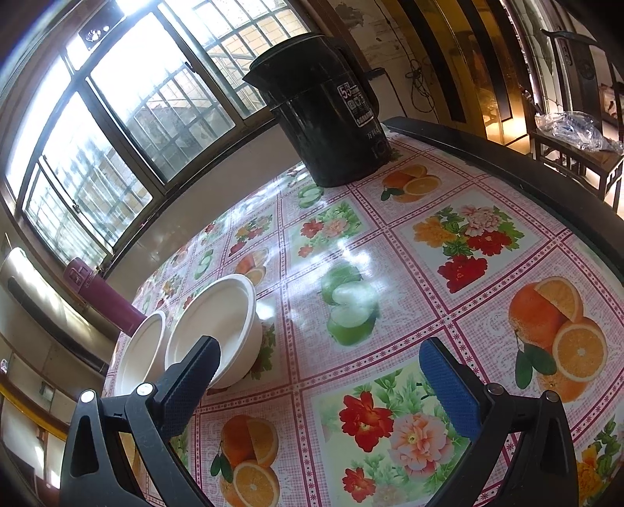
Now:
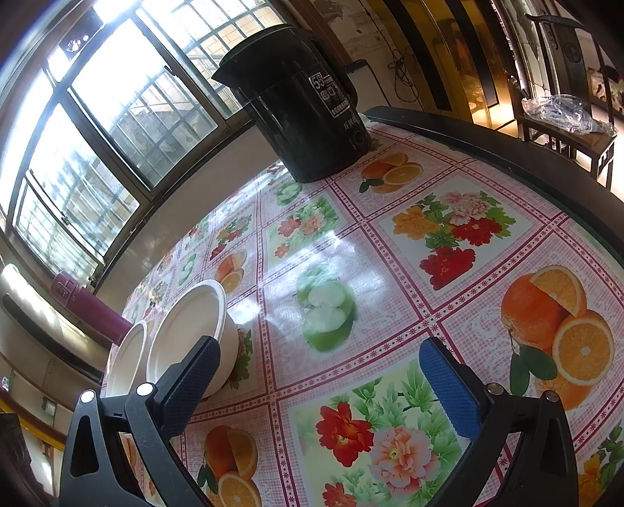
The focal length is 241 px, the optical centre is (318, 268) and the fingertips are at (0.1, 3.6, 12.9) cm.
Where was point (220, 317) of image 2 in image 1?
[250, 309]
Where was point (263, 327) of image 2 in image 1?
[286, 321]
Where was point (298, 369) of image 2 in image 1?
[322, 360]
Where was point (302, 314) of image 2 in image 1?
[326, 311]
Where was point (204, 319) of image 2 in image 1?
[228, 311]
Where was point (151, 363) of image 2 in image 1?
[170, 353]
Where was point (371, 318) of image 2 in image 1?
[393, 316]
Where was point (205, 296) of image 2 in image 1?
[230, 290]
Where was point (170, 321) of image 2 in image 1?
[192, 311]
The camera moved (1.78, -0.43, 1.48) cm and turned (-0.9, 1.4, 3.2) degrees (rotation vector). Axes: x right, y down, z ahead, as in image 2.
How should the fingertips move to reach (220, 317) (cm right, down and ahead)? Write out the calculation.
In image 1: (250, 309)
Lens distortion: too large to triangulate
Depth ≈ 17.2 cm
Right of the camera ≈ -7.6 cm
Down from the camera ≈ 3.8 cm
From the fingertips = (right, down, depth) − fingertips = (-7.6, 3.8, 17.2) − (0.1, 3.6, 12.9) = (-7.7, 0.2, 4.3) cm
Between the fingers? no
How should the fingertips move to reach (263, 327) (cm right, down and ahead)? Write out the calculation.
In image 1: (286, 321)
Lens distortion: too large to triangulate
Depth ≈ 21.1 cm
Right of the camera ≈ -5.1 cm
Down from the camera ≈ 5.4 cm
From the fingertips = (right, down, depth) − fingertips = (-5.1, 5.4, 21.1) − (0.1, 3.6, 12.9) = (-5.2, 1.8, 8.2) cm
Between the fingers? no
